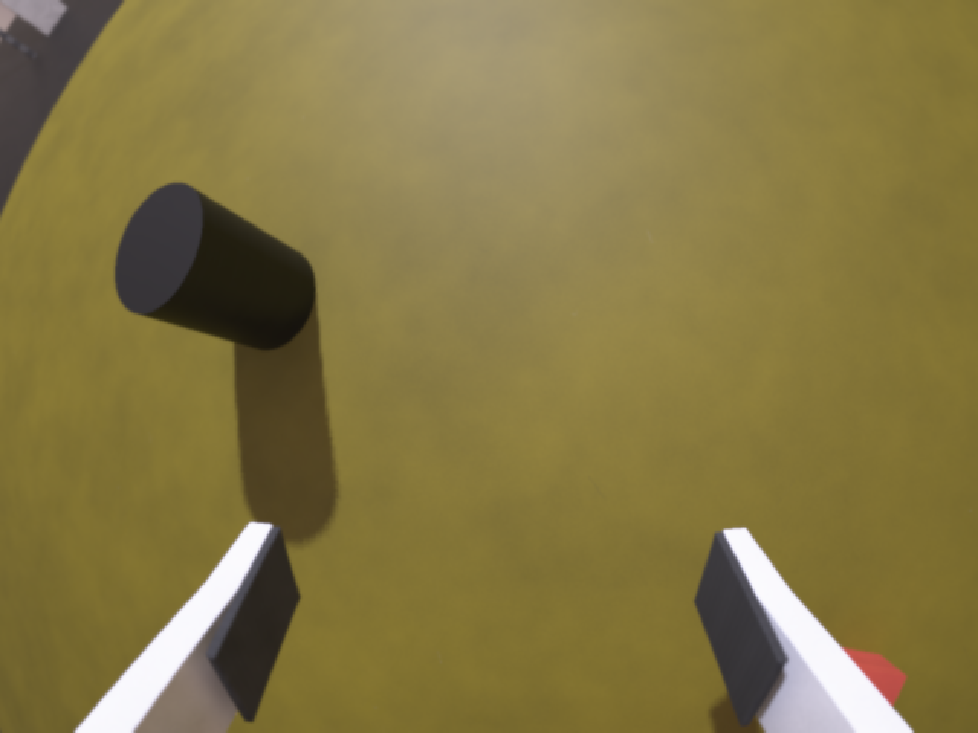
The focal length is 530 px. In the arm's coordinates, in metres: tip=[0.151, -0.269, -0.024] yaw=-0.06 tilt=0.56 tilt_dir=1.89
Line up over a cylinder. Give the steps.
Cylinder: pixel (211, 271)
Where the gripper would land: (540, 530)
Gap right in the picture ≈ -0.096 m
Gap up in the picture ≈ 0.080 m
Picture right, in the arm's axes = (cos(yaw), sin(yaw)) = (cos(-0.06), sin(-0.06)) = (0.998, -0.060)
Picture up, in the arm's axes = (-sin(yaw), cos(yaw)) = (0.060, 0.998)
Move = gap right × picture right + gap up × picture up = -0.096 × (0.998, -0.060) + 0.080 × (0.060, 0.998) = (-0.091, 0.086) m
Goal = tip + move = (0.151, -0.269) + (-0.091, 0.086) = (0.060, -0.183) m
Distance to move = √((-0.091)² + 0.086²) = 0.125 m
Lined up already (within 0.02 m)? 0.125 ≥ 0.02, so no
